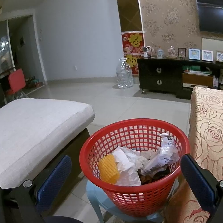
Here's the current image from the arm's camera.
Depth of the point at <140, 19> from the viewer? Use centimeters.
Seen from the camera, the point at <140, 19> lies at a depth of 155.8 centimeters.
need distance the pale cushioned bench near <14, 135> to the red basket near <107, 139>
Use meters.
A straight line from the pale cushioned bench near <14, 135> to the red basket near <107, 139> would be 0.375 meters long.
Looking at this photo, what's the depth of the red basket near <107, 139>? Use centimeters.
From the lens, the red basket near <107, 139> is about 32.9 centimeters away.
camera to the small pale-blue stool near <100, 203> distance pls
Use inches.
Seen from the camera, the small pale-blue stool near <100, 203> lies at a depth of 12.3 inches.
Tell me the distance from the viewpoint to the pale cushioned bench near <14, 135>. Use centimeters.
The pale cushioned bench near <14, 135> sits 42.2 centimeters from the camera.
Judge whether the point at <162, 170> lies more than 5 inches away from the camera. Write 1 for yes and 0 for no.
1
